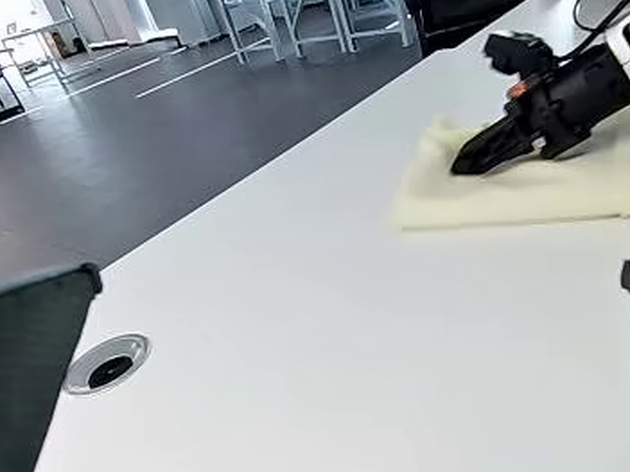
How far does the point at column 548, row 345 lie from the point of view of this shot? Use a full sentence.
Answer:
The distance from the camera to the point at column 548, row 345 is 11.6 inches.
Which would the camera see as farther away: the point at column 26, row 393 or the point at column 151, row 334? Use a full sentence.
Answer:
For the point at column 26, row 393 versus the point at column 151, row 334, the deeper object is the point at column 151, row 334.
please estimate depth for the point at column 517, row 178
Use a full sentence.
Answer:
The z-distance from the camera to the point at column 517, row 178 is 18.2 inches.
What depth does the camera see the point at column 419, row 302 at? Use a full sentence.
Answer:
Looking through the camera, the point at column 419, row 302 is about 14.8 inches away.
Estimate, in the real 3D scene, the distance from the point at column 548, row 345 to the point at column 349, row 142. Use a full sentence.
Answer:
The real-world distance between the point at column 548, row 345 and the point at column 349, row 142 is approximately 20.5 inches.
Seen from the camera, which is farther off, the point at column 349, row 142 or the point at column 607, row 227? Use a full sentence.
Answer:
Of the point at column 349, row 142 and the point at column 607, row 227, the one with the larger depth is the point at column 349, row 142.
